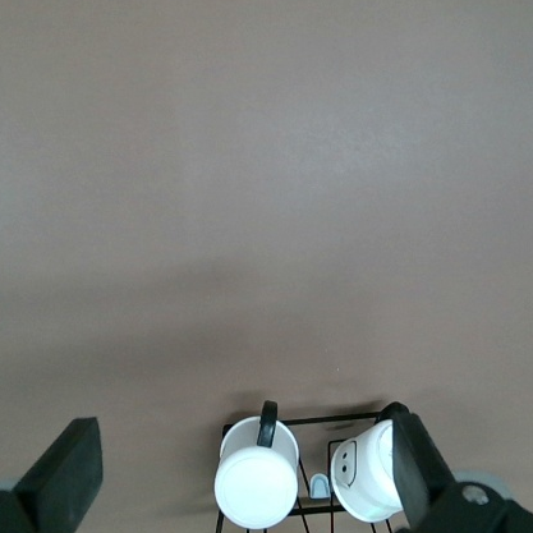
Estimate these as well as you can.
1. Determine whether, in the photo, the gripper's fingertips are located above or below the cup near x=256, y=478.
above
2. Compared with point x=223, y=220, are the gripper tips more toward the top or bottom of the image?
bottom
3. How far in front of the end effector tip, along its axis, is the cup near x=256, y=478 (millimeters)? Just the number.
332
